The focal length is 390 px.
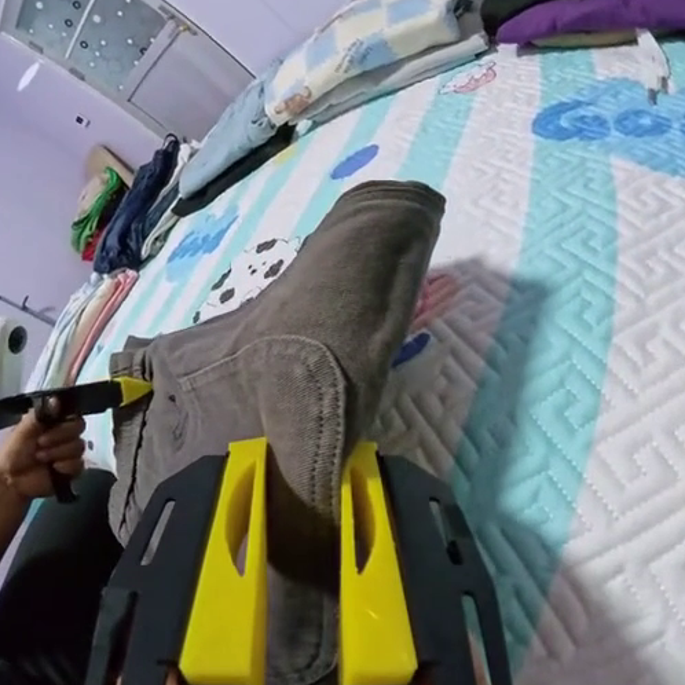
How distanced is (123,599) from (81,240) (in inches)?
108.68

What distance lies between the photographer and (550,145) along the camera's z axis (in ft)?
0.87

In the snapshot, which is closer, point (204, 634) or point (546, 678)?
point (204, 634)

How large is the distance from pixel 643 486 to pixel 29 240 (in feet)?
10.16

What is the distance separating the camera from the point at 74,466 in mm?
309

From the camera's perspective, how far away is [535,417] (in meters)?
0.16

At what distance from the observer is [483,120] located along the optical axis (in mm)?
335

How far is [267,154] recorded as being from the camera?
2.171 ft

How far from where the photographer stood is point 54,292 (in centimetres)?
228.5

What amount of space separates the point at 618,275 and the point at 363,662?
0.684 ft

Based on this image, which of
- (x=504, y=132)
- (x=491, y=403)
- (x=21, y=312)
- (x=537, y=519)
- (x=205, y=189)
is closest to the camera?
(x=537, y=519)

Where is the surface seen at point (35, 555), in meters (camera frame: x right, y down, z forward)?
(-0.391, 0.244, 0.337)

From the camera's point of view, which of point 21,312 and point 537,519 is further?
point 21,312

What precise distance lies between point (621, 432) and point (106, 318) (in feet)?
2.94

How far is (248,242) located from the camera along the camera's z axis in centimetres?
49.9

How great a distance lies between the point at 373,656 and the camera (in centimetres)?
5.0

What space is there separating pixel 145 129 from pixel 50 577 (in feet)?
7.78

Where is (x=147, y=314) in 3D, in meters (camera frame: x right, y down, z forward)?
(-0.331, -0.062, 0.625)

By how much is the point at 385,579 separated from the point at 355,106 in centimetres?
62.8

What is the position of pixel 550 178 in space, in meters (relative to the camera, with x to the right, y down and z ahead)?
(0.142, -0.120, 0.244)

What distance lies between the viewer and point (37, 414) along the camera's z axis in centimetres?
28.6

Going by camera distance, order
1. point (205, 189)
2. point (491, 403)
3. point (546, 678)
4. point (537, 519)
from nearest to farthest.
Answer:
1. point (546, 678)
2. point (537, 519)
3. point (491, 403)
4. point (205, 189)
